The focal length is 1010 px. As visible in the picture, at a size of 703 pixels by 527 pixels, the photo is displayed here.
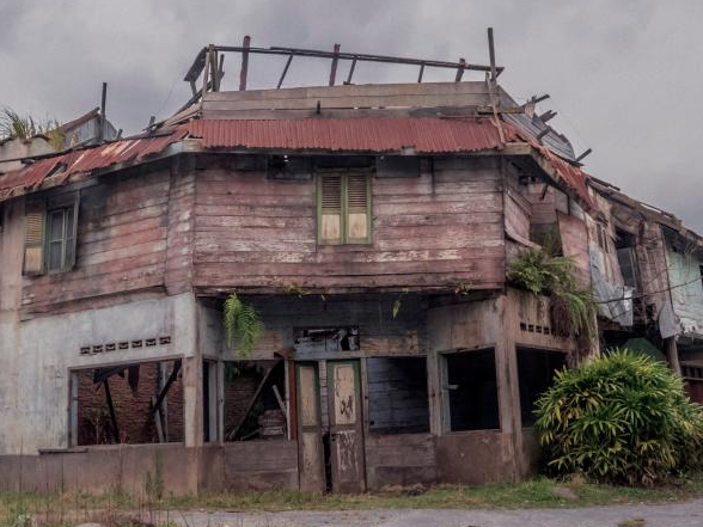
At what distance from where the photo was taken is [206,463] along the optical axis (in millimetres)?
15817

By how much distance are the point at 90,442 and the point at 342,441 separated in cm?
622

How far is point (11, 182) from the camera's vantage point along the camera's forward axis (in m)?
18.5

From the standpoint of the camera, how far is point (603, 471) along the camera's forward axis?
1612cm

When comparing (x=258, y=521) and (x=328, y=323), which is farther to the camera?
(x=328, y=323)

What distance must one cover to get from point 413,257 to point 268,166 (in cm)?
286

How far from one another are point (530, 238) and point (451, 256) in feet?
9.02

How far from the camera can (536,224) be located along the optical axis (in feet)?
64.2

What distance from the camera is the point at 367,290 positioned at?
653 inches

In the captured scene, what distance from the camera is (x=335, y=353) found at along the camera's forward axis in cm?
1696

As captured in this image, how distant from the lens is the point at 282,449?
16282mm

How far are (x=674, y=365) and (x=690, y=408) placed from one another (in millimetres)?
5665

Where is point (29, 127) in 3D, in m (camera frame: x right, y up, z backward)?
(-7.50, 3.17, -23.08)

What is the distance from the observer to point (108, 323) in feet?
56.0

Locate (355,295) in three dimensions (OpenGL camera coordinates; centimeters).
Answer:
(7, -54, -1693)

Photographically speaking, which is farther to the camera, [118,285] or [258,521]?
[118,285]

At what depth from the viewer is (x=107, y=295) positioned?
17.1 meters

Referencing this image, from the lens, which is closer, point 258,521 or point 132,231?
point 258,521

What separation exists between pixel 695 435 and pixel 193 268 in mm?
8618

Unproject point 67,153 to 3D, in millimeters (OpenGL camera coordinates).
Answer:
(-5294, 2047, -18545)

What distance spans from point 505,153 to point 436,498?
5659 millimetres
